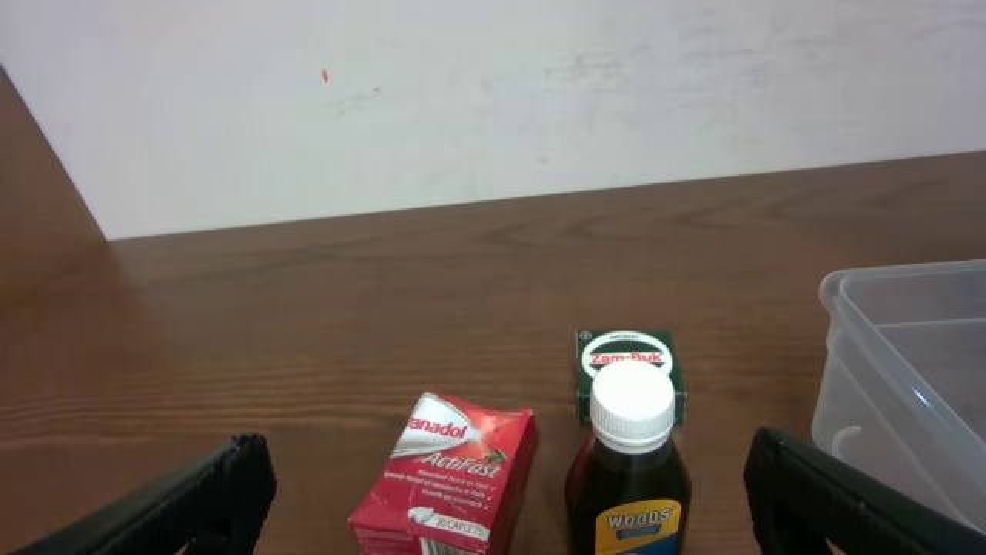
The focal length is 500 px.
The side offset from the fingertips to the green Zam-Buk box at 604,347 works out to 7 cm right.
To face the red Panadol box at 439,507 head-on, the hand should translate 3 cm left and 13 cm down.
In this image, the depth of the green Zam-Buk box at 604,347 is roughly 33 cm.
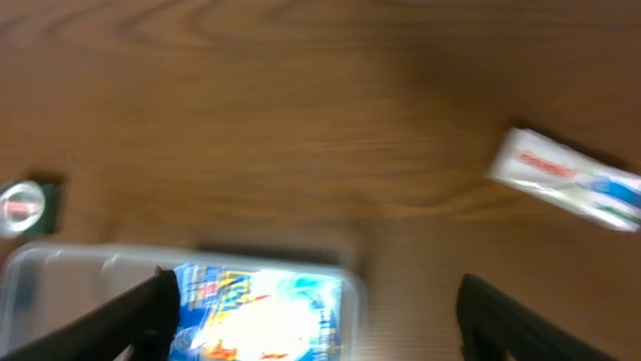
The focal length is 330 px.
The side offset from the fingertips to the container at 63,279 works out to 31 cm left.
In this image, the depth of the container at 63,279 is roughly 39 cm.
